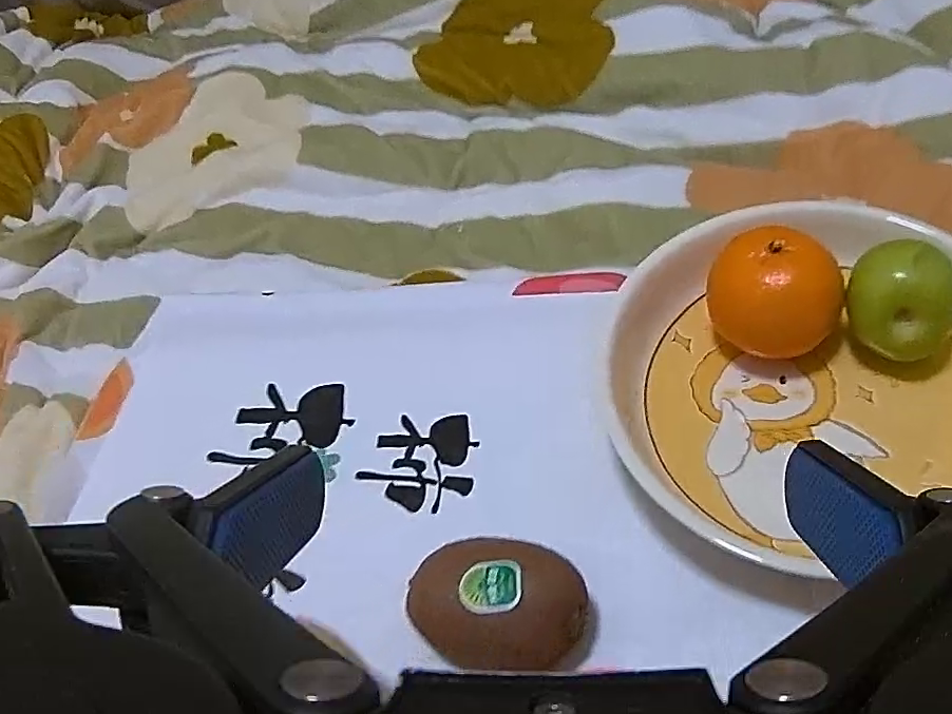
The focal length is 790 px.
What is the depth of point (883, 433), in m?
0.310
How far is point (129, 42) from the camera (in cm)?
121.2
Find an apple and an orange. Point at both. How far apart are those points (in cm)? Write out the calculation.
Apple: at (902, 288), depth ≈ 31.2 cm
Orange: at (774, 283), depth ≈ 32.4 cm
Difference across the image ≈ 5.5 cm
Depth difference = 32.4 − 31.2 = 1.2 cm
Total distance = √(difference across the image² + depth difference²) = √(5.5² + 1.2²) = 5.6 cm
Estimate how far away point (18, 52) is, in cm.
107.5
